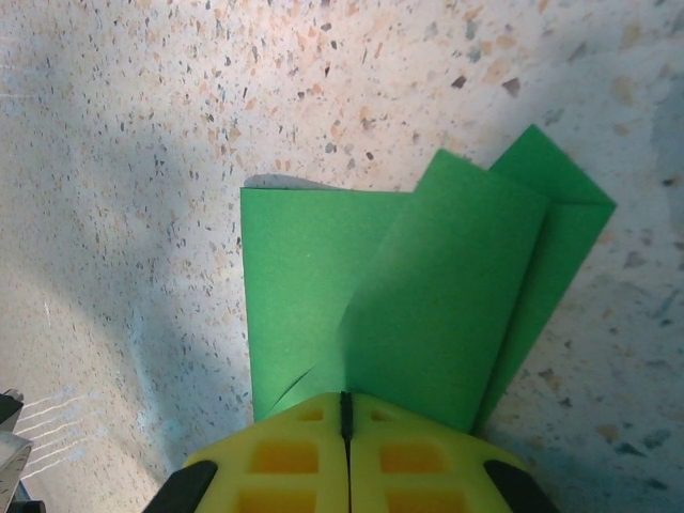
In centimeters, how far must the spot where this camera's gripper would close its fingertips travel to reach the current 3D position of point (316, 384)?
1.1

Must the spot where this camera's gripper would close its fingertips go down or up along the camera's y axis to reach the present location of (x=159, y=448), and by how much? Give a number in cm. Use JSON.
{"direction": "down", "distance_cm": 4.8}

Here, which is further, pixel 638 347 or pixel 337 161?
pixel 337 161

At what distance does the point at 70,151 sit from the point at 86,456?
0.21m

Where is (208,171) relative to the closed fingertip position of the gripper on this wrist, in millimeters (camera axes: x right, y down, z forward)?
(-39, -60, 24)

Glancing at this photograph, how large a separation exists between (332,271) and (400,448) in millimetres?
37

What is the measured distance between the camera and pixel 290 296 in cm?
10.0

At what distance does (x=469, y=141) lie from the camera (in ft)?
0.22

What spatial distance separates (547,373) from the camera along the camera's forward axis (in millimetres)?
64

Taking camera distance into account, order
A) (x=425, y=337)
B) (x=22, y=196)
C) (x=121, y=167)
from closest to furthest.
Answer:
(x=425, y=337)
(x=121, y=167)
(x=22, y=196)

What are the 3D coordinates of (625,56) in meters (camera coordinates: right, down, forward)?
(0.035, -0.025, 0.051)

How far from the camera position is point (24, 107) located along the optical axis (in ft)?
0.76

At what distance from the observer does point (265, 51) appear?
0.307 feet

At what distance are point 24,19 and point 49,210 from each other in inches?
3.72

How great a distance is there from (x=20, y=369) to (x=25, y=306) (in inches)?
4.48

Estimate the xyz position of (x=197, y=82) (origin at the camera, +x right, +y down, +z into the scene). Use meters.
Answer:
(-0.040, -0.049, 0.113)

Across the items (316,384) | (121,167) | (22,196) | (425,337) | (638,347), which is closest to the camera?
(638,347)

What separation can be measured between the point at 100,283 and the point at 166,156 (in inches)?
3.85

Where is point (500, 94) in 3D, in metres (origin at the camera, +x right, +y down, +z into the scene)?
(0.023, -0.025, 0.062)

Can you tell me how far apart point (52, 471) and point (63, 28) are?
1.279ft

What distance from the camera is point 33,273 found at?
288mm

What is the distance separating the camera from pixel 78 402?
0.27 metres

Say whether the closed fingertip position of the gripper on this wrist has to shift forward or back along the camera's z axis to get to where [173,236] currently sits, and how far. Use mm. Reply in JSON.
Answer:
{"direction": "forward", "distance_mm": 46}

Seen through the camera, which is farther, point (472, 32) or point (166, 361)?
point (166, 361)

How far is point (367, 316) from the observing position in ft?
0.28

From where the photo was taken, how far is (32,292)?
11.88 inches

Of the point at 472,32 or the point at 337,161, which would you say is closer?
the point at 472,32
